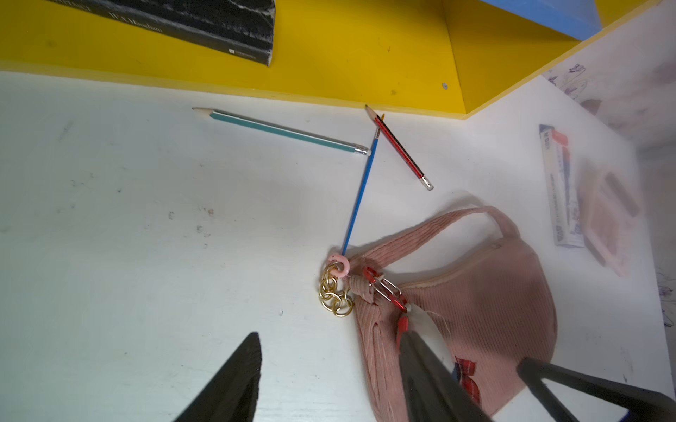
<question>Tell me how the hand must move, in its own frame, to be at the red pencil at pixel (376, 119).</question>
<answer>right by 1.9 inches / up by 2.0 inches / forward by 8.4 inches</answer>
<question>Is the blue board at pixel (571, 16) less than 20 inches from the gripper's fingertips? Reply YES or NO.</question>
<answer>YES</answer>
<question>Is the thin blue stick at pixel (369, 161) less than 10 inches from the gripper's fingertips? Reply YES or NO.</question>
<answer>YES</answer>
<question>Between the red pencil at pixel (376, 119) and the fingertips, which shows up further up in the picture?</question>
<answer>the red pencil at pixel (376, 119)</answer>
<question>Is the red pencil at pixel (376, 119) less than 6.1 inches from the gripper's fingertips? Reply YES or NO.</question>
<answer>NO</answer>
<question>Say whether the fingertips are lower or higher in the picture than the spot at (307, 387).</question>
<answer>higher</answer>
